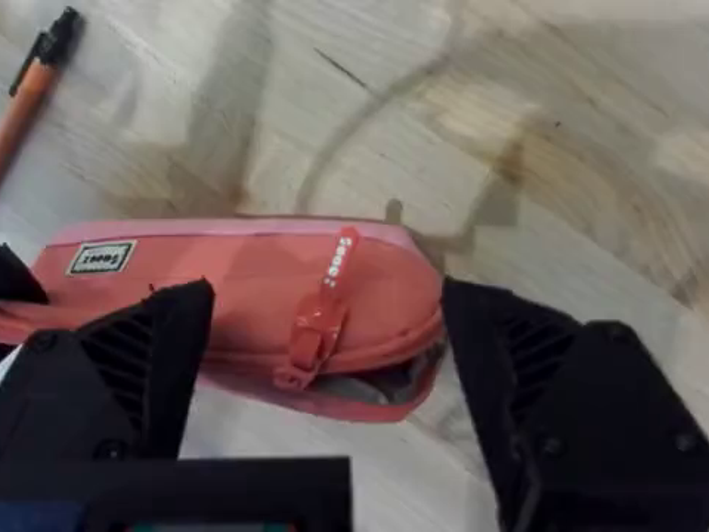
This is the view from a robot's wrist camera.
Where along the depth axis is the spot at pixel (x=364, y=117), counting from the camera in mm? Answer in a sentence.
That's 262 millimeters.
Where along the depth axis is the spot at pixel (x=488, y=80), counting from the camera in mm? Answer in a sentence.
That's 246 millimeters.
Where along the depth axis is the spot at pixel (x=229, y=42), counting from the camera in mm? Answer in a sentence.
That's 265 millimeters.
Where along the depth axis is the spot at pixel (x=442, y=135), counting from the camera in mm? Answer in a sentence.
That's 257 millimeters.
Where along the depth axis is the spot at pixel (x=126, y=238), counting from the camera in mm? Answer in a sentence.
That's 273 millimeters.
